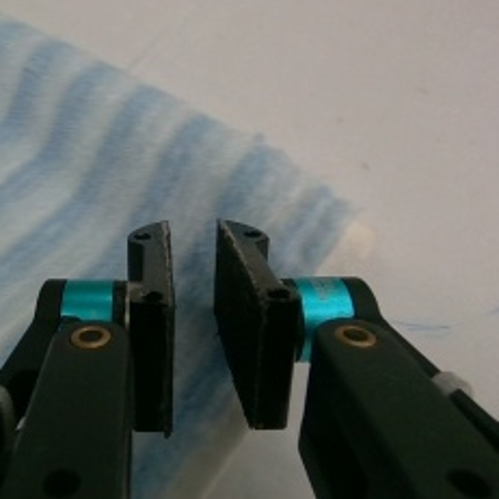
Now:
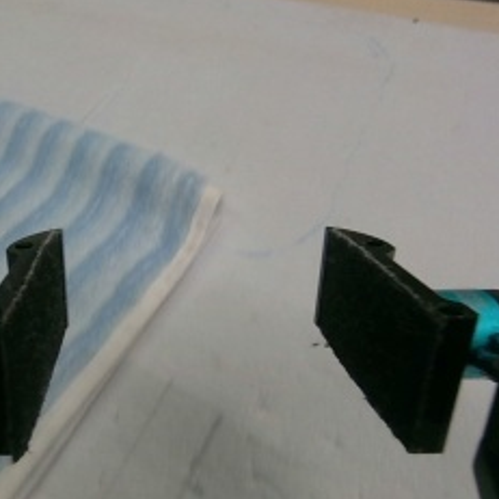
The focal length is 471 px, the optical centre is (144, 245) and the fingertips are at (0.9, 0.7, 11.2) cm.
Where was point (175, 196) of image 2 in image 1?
[286, 217]
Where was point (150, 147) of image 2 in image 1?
[243, 127]
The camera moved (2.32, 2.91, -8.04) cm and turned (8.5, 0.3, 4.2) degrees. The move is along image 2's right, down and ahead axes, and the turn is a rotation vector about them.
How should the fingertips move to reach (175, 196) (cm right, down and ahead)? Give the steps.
Same point in image 1: (286, 217)
Lens distortion: small
Corrected for the turn = (286, 217) rotated by (-8.5, -0.3, -4.2) degrees = (284, 277)
Shift in x = 284 - 175 = 109 px
Pixels from centre = 284 - 144 = 140 px
Depth = (focal length · move right - pixels from centre · move ahead) / shift = (471 · 2.32 - 140 · (-8.04)) / 109 = (1092.72 - (-1125.6)) / 109 = 2218.32 / 109 = 20.4 cm
Right of the camera = (x - centre x) · depth / focal length = (175 - 144) · 20.4 / 471 = 1.3 cm
Down from the camera = (y - centre y) · depth / focal length = (196 - 245) · 20.4 / 471 = -2.1 cm
Offset = (right, down, depth) - fingertips = (1.3, -2.1, 20.4) - (0.9, 0.7, 11.2) = (0.4, -2.8, 9.2) cm
Between the fingers? no
